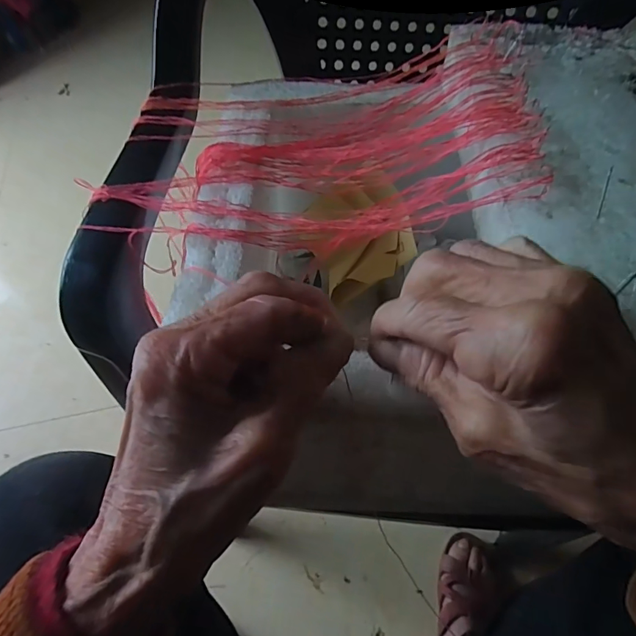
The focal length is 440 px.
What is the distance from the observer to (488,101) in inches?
10.23

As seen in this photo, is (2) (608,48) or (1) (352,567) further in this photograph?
(1) (352,567)

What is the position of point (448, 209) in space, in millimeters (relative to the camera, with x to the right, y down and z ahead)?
(70, -58, 233)

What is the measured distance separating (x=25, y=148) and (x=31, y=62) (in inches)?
21.62

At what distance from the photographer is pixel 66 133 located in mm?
1098

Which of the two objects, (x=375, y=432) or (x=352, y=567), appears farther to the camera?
(x=352, y=567)

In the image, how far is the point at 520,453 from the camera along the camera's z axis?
0.129 m

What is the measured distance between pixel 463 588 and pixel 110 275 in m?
0.559

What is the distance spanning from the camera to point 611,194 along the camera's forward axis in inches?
8.46

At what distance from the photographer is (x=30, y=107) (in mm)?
1151

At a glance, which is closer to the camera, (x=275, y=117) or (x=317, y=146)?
(x=317, y=146)

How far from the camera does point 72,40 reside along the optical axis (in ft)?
4.809

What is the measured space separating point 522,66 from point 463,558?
0.576m

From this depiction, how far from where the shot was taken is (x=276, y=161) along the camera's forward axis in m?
0.301

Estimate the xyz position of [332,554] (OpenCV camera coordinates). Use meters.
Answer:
(0.021, 0.328, 0.607)

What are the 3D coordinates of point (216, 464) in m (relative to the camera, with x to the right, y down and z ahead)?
(-0.031, 0.045, 0.135)

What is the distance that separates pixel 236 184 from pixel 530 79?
0.198 meters

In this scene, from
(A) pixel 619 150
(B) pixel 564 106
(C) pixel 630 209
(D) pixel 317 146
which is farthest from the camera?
(D) pixel 317 146

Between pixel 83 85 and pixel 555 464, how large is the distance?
154.3cm

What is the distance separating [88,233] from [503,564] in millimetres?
640

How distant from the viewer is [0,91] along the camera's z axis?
127.2 centimetres

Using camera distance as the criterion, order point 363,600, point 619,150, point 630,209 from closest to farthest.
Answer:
point 630,209 → point 619,150 → point 363,600

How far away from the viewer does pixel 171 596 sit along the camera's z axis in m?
0.144
